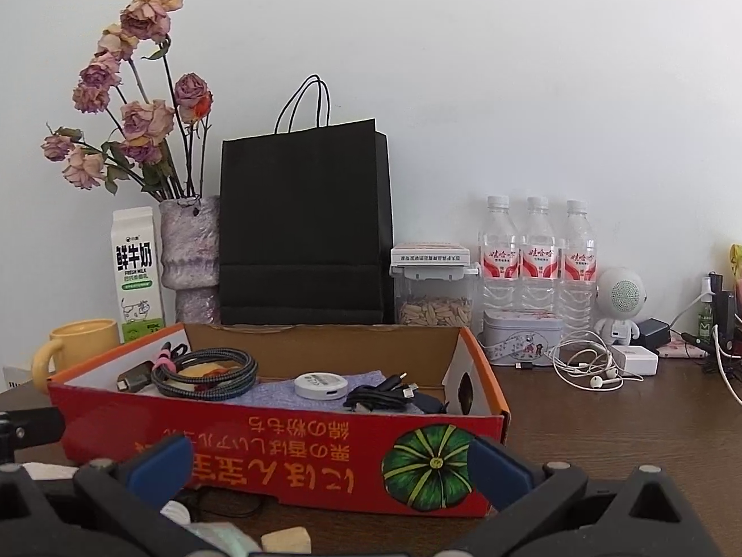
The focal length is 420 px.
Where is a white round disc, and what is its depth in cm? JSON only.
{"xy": [321, 384], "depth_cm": 31.7}
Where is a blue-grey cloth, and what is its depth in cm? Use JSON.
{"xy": [274, 391], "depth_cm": 32.0}
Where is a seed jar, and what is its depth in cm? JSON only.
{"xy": [436, 292], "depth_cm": 55.3}
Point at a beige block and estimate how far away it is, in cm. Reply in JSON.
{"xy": [287, 540], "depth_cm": 18.3}
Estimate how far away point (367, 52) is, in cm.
59.6
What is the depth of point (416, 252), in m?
0.501
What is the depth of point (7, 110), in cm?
85.8
